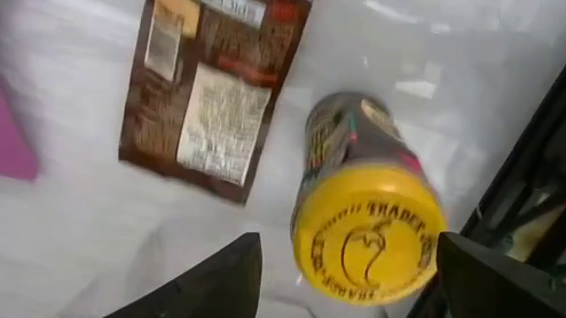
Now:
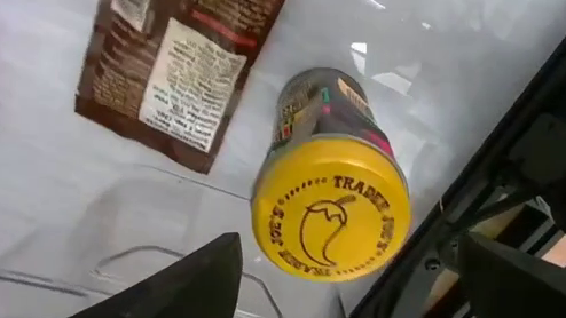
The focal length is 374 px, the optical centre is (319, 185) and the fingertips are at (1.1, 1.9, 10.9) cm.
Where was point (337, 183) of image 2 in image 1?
[371, 210]
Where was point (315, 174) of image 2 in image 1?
[350, 203]
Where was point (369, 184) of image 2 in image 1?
[403, 207]
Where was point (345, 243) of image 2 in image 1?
[385, 266]
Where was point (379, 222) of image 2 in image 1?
[417, 243]
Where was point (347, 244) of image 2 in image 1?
[387, 267]
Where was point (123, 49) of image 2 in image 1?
[158, 99]
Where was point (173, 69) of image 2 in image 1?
[204, 111]
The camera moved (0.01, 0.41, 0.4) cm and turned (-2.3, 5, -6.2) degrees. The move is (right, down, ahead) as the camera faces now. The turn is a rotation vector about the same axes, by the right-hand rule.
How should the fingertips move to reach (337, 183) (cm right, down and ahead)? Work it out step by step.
Match in image 1: (371, 210)
Lens distortion: small
Without the rotation = (371, 210) rotated by (2.3, -5, 6.2) degrees = (336, 198)
Shift in y = 198 − 183 = 15 px
Pixels from centre = 198 − 185 = 13 px
Depth = (focal length × move down − pixels from centre × move ahead) ÷ shift = (374 × 0.41 − 13 × 0.4) ÷ 15 = (153.34 − 5.2) ÷ 15 = 148.14 ÷ 15 = 9.9 cm
Right of the camera = (x − centre x) × depth ÷ focal length = (337 − 319) × 9.9 ÷ 374 = 0.5 cm
Down from the camera = (y − centre y) × depth ÷ focal length = (183 − 185) × 9.9 ÷ 374 = -0.1 cm
From the fingertips = (right, down, depth) − fingertips = (0.5, -0.1, 9.9) − (1.1, 1.9, 10.9) = (-0.6, -2.0, -1.0) cm
Would closing now pinch that exact spot? no
